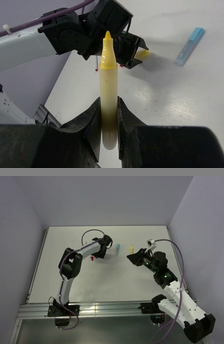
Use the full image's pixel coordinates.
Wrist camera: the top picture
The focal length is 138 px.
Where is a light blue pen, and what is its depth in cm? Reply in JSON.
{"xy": [189, 46], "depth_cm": 37.0}
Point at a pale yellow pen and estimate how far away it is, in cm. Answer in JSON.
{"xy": [108, 80], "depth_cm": 10.3}
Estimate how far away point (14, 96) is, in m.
0.698
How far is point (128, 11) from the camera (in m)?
0.269
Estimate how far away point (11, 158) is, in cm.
2.9
